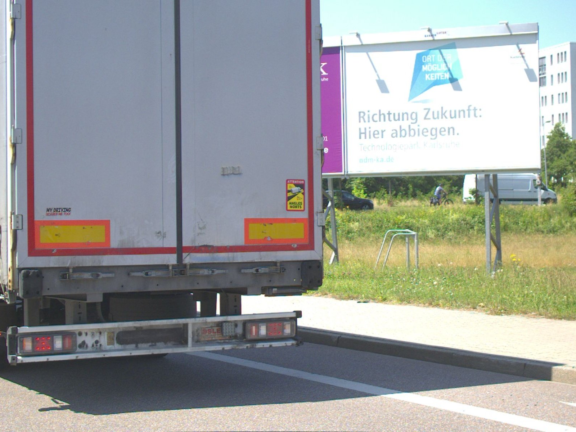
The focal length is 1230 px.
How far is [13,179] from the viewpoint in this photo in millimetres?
8749

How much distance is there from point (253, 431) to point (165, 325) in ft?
7.36

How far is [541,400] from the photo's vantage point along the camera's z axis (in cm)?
944

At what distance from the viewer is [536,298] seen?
1534cm

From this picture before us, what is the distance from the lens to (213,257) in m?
8.83

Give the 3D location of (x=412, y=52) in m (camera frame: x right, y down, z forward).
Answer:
(3.55, -4.63, 35.16)

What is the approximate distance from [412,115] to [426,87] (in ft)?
2.90

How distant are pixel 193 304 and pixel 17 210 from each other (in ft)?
8.12

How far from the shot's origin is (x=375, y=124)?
3560 centimetres

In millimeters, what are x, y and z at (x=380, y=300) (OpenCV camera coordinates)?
(1277, 1162, 17097)

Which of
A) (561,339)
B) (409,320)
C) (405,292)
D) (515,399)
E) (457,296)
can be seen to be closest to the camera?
(515,399)

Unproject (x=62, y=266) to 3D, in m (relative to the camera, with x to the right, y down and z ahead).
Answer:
(-1.54, 0.35, 8.41)

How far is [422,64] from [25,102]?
27490mm

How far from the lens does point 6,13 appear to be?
8.74 meters

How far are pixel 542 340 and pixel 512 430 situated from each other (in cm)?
418

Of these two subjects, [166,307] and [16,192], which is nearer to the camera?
[16,192]

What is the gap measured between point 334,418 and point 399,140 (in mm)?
27113

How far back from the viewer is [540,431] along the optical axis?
814 centimetres

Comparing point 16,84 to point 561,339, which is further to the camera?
point 561,339

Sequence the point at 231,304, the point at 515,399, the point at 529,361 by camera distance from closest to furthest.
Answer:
the point at 515,399, the point at 231,304, the point at 529,361

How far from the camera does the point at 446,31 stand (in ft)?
114

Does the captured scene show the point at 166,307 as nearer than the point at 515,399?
No

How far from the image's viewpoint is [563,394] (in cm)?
964
